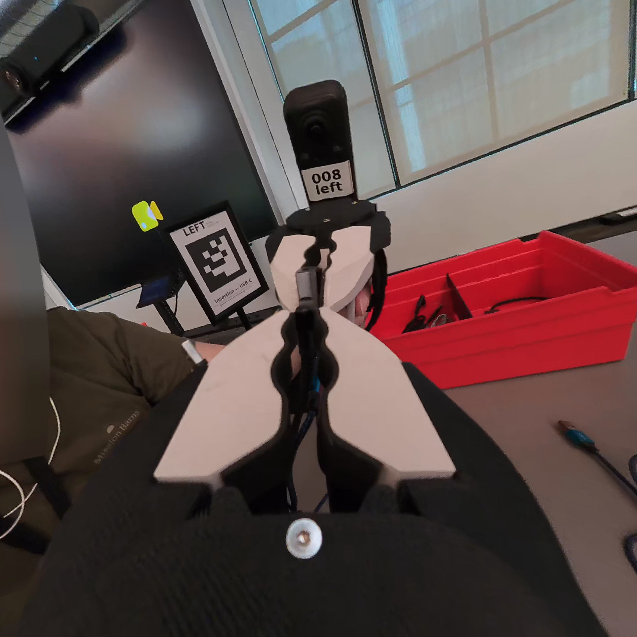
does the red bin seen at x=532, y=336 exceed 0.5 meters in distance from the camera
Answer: no
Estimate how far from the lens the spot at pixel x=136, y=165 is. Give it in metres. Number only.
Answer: 1.48
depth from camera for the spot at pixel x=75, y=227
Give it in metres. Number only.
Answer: 1.71
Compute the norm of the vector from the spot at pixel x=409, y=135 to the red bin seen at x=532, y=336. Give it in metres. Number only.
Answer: 2.69
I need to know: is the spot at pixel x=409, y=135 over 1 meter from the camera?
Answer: yes
